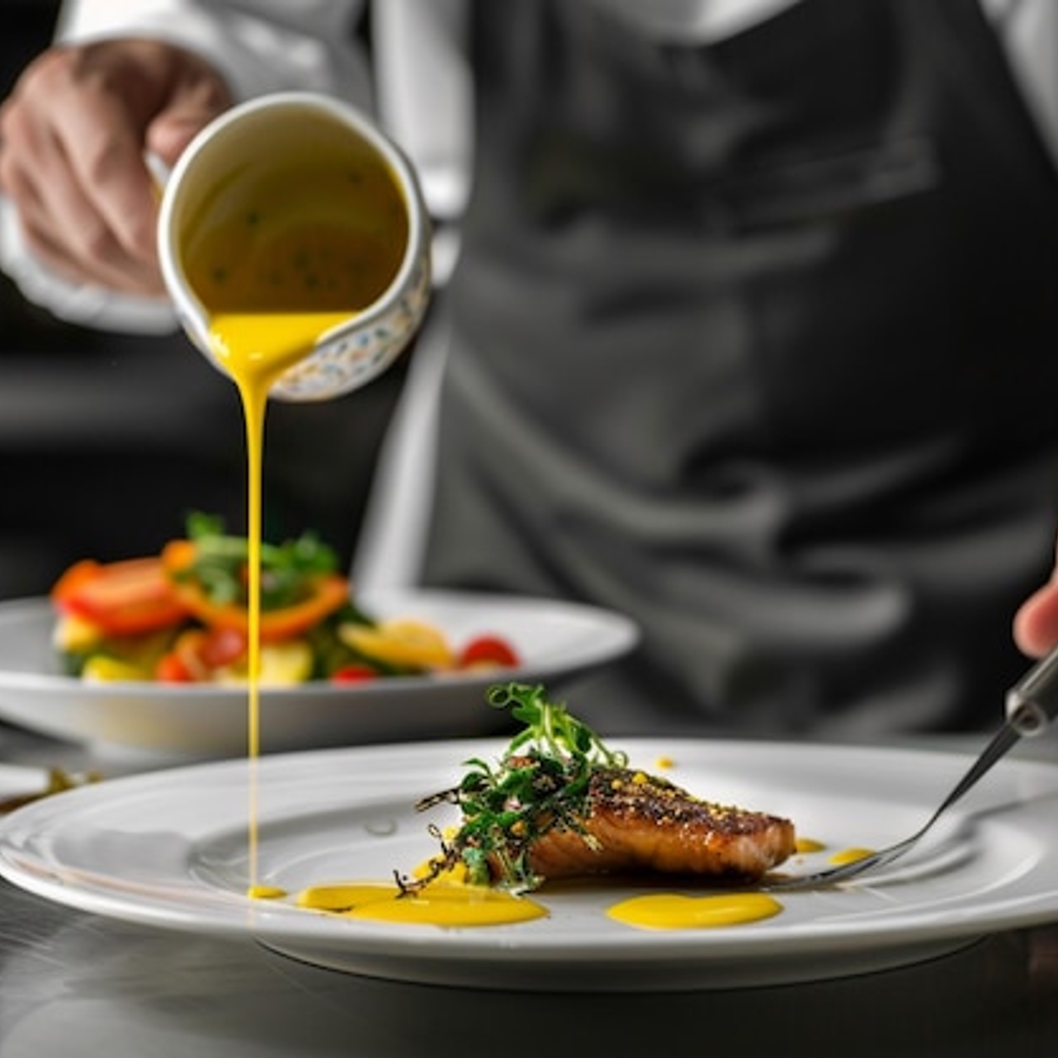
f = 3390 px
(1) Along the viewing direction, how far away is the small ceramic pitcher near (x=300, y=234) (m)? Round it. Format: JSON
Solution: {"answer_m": 1.0}
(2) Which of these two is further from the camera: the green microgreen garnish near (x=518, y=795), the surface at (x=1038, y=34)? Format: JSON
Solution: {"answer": "surface at (x=1038, y=34)"}
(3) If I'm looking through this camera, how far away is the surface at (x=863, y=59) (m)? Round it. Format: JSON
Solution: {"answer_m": 1.4}
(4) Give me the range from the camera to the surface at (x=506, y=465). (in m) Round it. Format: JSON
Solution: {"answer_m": 1.4}
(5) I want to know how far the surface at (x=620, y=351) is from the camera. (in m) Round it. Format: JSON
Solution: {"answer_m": 1.4}
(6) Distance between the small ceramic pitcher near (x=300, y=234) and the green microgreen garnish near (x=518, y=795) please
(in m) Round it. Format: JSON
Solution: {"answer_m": 0.2}
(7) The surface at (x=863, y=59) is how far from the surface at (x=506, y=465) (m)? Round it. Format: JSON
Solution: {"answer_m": 0.2}
